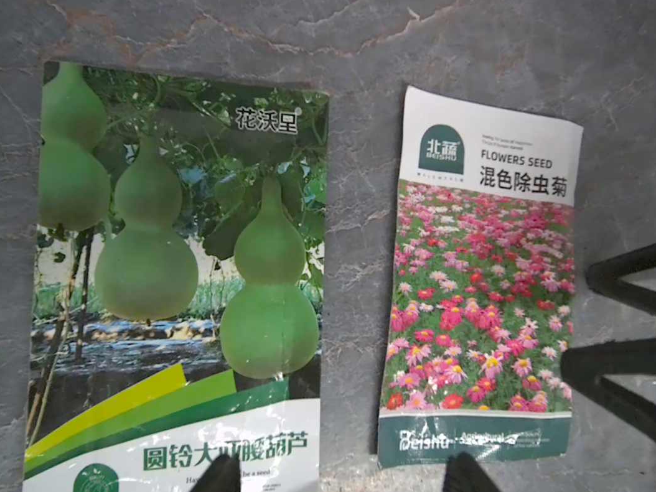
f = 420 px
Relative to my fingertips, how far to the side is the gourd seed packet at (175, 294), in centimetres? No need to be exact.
Left by 7 cm
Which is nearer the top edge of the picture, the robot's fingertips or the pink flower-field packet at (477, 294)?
The pink flower-field packet at (477, 294)
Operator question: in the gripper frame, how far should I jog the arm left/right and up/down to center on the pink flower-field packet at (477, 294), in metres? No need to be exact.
Right by 0.07 m / down by 0.04 m
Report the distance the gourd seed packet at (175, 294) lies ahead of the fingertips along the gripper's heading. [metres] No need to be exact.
0.08 m
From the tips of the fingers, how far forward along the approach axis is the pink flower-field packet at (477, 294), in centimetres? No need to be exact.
12 cm
